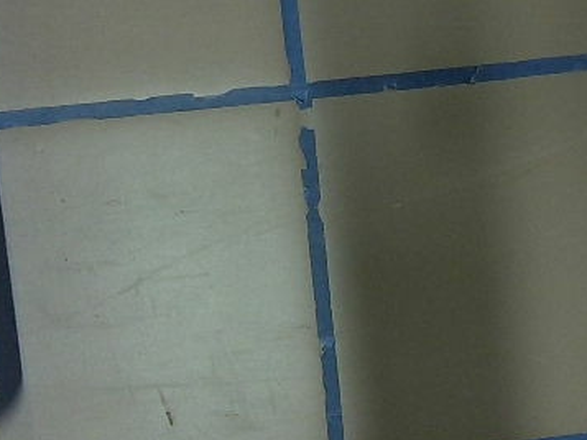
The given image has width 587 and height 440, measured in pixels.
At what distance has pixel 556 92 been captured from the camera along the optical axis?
1.451ft

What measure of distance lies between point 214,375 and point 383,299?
11.5cm

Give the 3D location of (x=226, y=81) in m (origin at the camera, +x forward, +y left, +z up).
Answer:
(0.450, 0.040, 0.082)

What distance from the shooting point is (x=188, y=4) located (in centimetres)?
44.3

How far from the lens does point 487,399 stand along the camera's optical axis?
0.479 metres

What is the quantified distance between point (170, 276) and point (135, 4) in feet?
0.535

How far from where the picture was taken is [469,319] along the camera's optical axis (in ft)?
1.543

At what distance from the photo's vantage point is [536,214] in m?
0.456

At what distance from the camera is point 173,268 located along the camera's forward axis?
0.472 m

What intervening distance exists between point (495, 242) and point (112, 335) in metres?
0.242

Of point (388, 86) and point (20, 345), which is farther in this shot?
point (20, 345)

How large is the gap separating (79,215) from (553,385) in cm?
31.1

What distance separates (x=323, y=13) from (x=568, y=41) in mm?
146

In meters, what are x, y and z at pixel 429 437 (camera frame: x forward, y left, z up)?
(0.486, -0.087, -0.138)

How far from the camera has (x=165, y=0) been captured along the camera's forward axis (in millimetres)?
443

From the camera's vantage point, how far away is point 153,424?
49.1cm

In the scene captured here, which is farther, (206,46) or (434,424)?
(434,424)

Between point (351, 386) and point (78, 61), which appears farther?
point (351, 386)

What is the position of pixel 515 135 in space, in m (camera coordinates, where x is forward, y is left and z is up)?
(0.448, -0.133, 0.051)

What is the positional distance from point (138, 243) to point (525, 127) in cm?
24.3

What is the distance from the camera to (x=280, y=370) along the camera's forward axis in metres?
0.481
